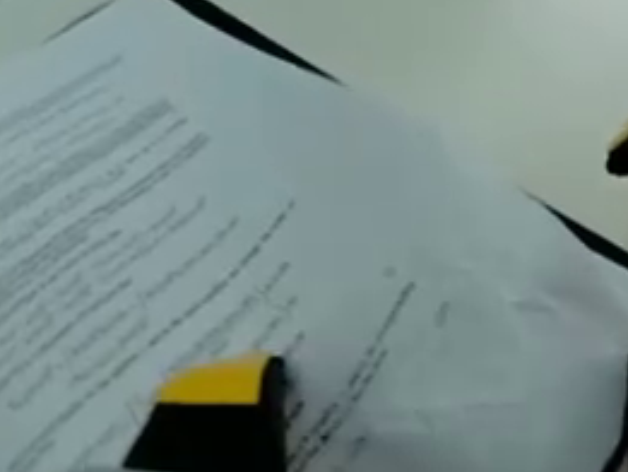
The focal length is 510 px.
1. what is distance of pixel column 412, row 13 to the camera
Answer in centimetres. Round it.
24 centimetres
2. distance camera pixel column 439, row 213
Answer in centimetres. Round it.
16 centimetres
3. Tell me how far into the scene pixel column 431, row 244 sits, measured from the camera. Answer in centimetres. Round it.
15 centimetres
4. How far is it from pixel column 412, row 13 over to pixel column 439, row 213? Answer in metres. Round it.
0.13 metres
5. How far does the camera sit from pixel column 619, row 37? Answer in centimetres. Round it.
22 centimetres
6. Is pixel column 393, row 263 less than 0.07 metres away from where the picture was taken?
no
